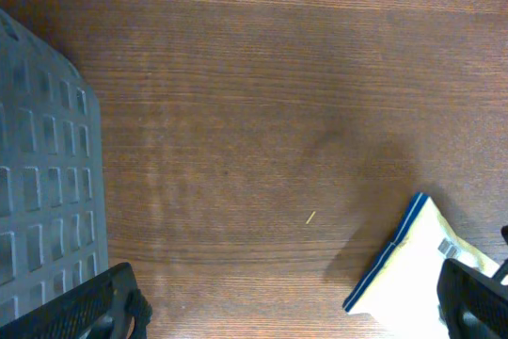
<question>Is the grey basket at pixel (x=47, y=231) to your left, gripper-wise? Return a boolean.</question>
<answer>True</answer>
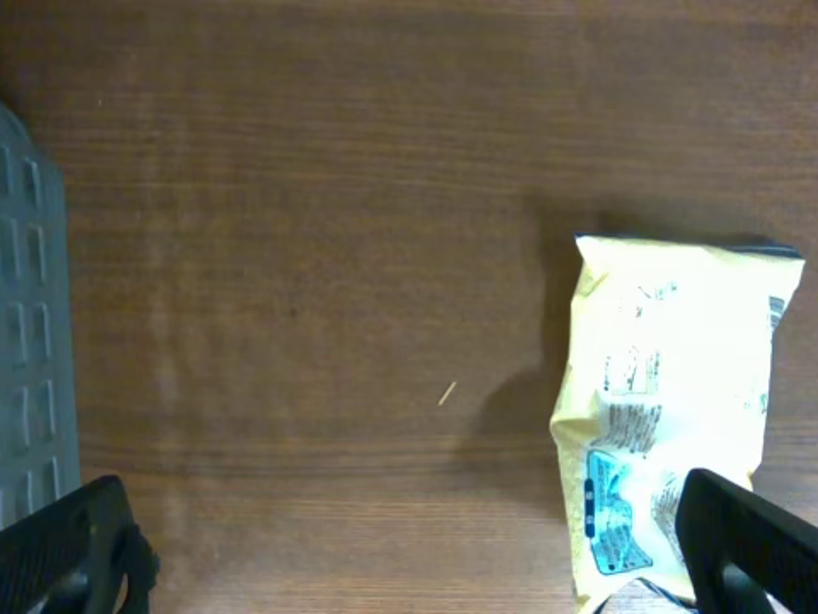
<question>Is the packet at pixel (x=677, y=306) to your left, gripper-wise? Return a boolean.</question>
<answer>False</answer>
